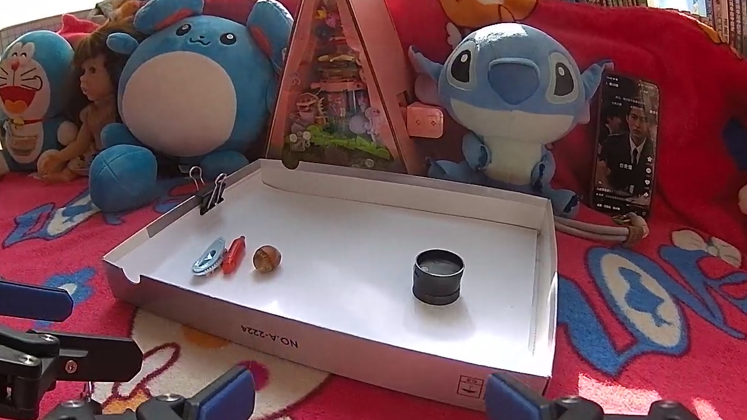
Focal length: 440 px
Regarding the picture, is the phone down or up from the brown nut?
Answer: Up
Which side of the image should the phone move toward to become horizontally centred?
Answer: Left
Compared to the phone, is the white shallow box at (x=337, y=308) more to the left or to the right in this photo?
Answer: Left
Moving the black cap at (x=436, y=271) toward the phone: up or down, as seen in the picture?
Answer: Up
Ignoring left and right, is the phone up or down from the white shallow box at (x=337, y=308) in the picture?
Answer: Up
Is the black cap at (x=436, y=271) too wide for a 20mm grip? Reply YES or NO.
Answer: YES
Left or right: which way does the phone travel to reach the black cap at (x=436, y=271) in this shot?
Answer: Left
Keeping the brown nut where it is, which way must the phone be moved to reach it, right or left?
Answer: Left
